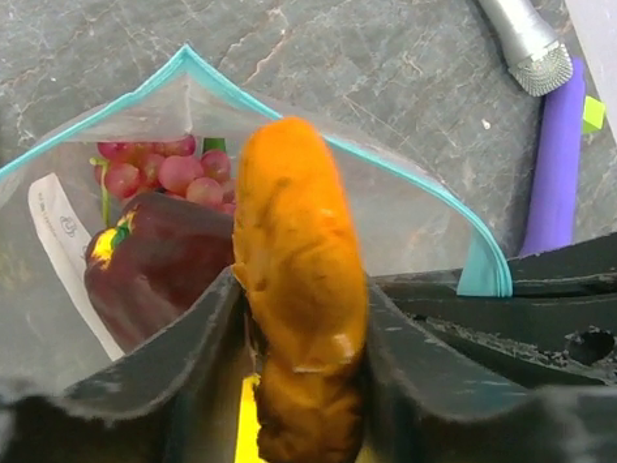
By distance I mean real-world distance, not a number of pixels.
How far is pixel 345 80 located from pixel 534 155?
0.193 m

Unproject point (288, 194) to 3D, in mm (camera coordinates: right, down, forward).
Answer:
(-3, -6, 90)

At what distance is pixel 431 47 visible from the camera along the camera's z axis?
46.2cm

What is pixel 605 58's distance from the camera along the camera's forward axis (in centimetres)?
55.6

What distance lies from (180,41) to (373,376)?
1.111 feet

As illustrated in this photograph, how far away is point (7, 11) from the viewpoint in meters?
0.333

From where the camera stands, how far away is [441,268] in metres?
0.155

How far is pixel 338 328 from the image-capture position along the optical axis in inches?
3.79

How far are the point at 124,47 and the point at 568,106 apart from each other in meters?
0.364

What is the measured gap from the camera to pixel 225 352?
0.336 feet

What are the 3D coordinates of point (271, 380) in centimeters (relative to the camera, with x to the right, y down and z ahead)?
(-0.7, 2.6, 10.1)

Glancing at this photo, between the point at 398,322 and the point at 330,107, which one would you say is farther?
the point at 330,107

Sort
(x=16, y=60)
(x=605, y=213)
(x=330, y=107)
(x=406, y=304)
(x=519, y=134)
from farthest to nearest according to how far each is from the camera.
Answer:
1. (x=605, y=213)
2. (x=519, y=134)
3. (x=330, y=107)
4. (x=16, y=60)
5. (x=406, y=304)

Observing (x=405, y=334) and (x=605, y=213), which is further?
(x=605, y=213)

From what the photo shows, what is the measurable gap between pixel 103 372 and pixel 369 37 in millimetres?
404

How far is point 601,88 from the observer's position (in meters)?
0.555

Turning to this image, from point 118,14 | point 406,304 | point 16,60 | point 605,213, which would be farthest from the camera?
point 605,213

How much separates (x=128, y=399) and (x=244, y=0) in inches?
14.90

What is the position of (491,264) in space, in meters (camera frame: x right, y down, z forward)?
(0.044, 0.008, 0.136)

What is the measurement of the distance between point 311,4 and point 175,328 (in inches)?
14.62

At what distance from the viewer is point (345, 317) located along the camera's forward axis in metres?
0.096

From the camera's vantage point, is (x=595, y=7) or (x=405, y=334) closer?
(x=405, y=334)

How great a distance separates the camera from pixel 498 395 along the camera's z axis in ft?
0.231
